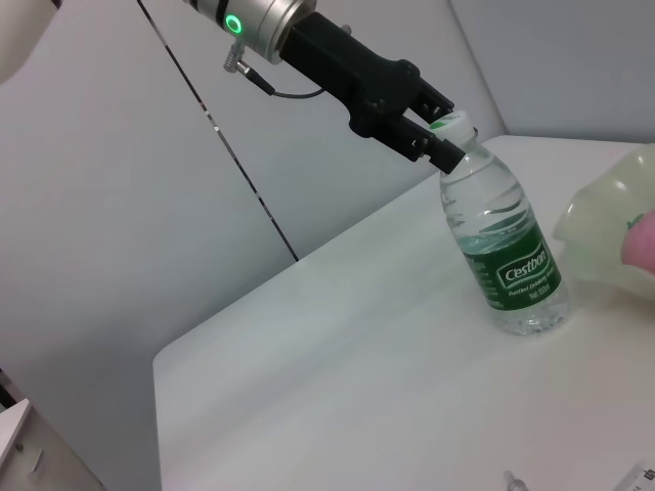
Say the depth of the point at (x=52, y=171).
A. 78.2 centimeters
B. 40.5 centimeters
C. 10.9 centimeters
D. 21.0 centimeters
A

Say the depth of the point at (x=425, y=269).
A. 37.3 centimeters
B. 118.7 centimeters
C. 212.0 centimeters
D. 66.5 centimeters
D

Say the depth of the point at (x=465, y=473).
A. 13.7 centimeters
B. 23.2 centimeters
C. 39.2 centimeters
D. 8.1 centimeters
C

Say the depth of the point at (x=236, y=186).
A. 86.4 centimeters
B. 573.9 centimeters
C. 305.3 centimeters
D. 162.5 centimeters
A

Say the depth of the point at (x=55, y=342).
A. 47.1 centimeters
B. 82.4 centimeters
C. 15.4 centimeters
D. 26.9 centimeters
B

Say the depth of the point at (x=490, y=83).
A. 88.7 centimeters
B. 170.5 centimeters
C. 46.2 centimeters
A

